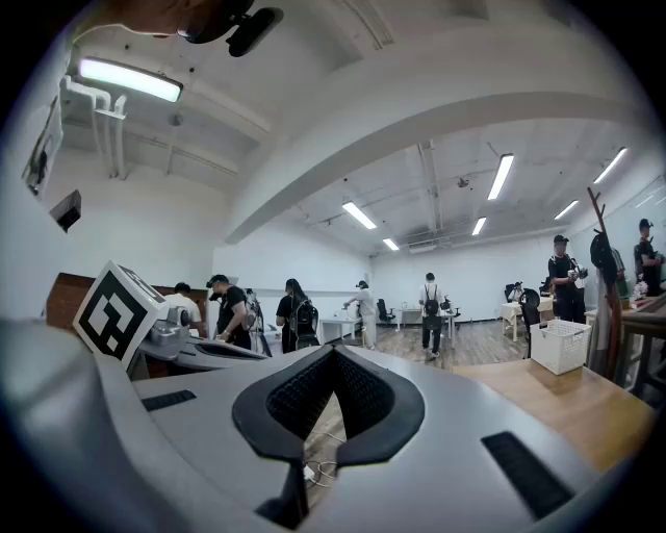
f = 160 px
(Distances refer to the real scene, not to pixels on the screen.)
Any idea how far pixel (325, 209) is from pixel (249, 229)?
~214 centimeters.
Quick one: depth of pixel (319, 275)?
~386 centimeters.
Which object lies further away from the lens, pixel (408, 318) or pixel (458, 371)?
Pixel (408, 318).
